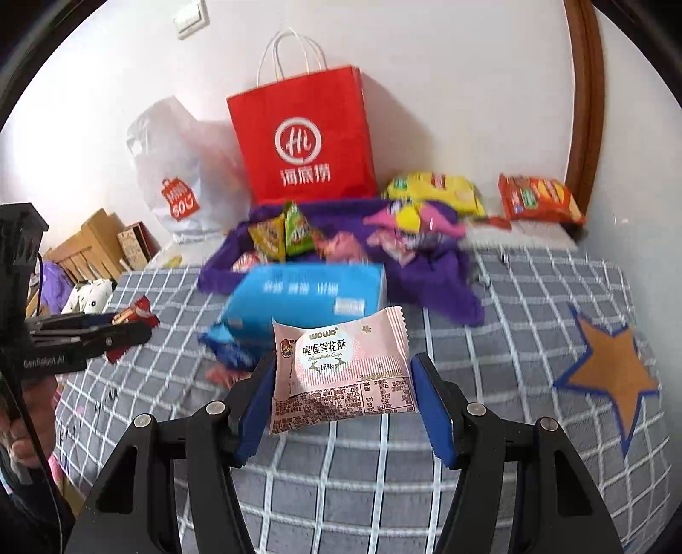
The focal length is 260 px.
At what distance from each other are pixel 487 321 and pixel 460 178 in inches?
13.40

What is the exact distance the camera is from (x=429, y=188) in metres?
0.433

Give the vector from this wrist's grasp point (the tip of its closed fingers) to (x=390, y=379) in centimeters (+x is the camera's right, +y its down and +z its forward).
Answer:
(1.7, 0.0, -2.6)

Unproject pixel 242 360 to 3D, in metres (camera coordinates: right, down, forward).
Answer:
(-0.107, 0.072, 0.250)

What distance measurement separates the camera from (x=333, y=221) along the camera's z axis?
0.452 metres

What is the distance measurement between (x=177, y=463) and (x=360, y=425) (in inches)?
7.35

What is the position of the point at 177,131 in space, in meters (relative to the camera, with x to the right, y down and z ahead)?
(-0.311, -0.293, 0.345)

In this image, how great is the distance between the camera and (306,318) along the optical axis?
0.738 feet

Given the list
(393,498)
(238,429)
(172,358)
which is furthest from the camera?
(172,358)

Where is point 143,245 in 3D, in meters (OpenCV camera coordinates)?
(-0.724, -0.160, 0.719)

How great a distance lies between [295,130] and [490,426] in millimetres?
460

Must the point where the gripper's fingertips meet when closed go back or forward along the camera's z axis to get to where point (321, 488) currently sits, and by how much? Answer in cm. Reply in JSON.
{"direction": "forward", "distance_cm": 2.7}

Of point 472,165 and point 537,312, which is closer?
point 537,312

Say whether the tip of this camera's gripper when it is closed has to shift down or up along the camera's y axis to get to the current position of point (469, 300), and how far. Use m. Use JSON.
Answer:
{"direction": "up", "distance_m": 0.026}

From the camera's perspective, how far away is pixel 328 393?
0.102 meters

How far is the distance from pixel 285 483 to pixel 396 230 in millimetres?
291

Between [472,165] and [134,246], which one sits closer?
[472,165]

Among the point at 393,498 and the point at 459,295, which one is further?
the point at 459,295

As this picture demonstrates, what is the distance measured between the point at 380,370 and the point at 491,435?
0.054 m

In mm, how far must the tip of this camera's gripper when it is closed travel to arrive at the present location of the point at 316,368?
27

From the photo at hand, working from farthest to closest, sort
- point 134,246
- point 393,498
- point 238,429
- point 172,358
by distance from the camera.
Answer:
point 134,246 > point 172,358 > point 393,498 > point 238,429

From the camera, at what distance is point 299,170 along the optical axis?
429 mm

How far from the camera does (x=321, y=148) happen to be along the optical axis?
395 mm

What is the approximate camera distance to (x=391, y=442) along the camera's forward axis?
0.185 m

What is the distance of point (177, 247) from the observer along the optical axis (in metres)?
0.515

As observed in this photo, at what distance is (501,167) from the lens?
1.455 feet

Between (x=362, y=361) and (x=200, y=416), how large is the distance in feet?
0.219
